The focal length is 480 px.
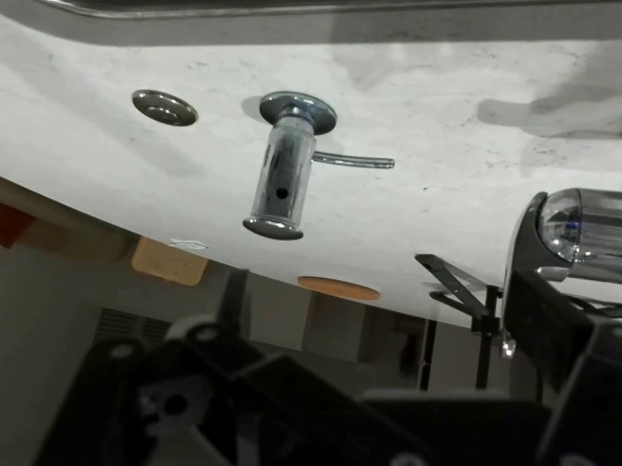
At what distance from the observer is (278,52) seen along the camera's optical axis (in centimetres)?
24.9

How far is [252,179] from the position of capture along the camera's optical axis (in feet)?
1.506

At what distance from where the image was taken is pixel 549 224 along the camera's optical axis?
0.234 m

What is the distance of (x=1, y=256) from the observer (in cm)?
532.8

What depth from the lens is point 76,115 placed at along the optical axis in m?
0.384

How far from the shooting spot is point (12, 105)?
1.286ft

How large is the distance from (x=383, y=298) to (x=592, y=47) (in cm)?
103.5

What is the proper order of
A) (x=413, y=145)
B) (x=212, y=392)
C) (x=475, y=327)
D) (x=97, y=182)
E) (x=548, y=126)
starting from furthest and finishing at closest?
(x=475, y=327)
(x=97, y=182)
(x=413, y=145)
(x=548, y=126)
(x=212, y=392)

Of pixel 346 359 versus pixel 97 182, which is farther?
pixel 346 359

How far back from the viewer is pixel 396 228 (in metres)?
0.538

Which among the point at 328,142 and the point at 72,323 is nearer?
the point at 328,142

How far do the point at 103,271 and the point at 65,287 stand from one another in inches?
21.04

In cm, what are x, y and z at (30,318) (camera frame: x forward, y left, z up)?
(563.2, 342.0, -104.8)

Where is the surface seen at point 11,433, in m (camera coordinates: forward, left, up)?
(5.622, 3.659, -2.459)

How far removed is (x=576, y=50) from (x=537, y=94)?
3.6 cm

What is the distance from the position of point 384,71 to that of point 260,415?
0.203 m

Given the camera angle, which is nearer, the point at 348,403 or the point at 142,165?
the point at 348,403

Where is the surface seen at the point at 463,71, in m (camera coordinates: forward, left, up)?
(0.238, -0.075, 0.079)

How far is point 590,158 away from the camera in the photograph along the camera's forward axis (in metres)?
0.298

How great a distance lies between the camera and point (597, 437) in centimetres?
7.7

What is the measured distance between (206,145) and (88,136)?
124mm

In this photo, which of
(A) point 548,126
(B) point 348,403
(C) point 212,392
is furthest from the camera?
(A) point 548,126

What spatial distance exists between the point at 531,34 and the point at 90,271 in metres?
6.690
